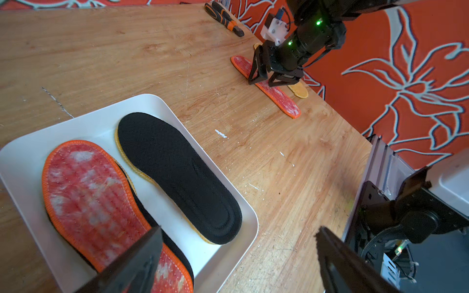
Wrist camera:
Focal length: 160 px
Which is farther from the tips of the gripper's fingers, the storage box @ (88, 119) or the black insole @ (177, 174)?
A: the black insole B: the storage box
B
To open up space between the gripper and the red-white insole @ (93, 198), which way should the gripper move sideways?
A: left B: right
B
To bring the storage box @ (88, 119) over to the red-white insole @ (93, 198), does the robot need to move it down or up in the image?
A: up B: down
B
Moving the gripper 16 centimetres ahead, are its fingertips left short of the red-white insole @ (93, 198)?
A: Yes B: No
B
